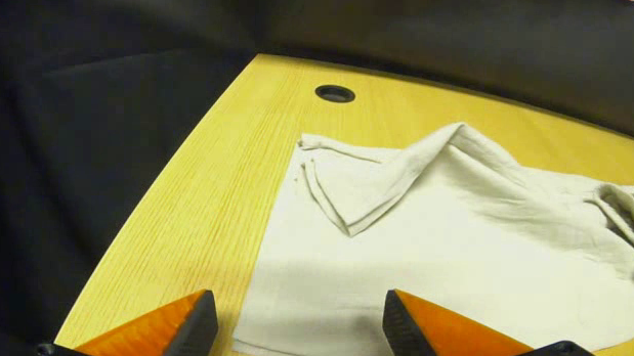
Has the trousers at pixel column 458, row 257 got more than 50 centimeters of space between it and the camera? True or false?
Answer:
False.
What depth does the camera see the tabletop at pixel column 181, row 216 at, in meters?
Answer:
0.207 meters.
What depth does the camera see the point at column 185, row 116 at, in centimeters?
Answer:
49.2 centimeters.
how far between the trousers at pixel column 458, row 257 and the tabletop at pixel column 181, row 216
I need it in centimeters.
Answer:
19.1 centimeters.
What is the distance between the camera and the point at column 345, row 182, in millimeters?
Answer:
250 millimeters.
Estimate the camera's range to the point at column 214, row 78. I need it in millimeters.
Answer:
464 millimeters.
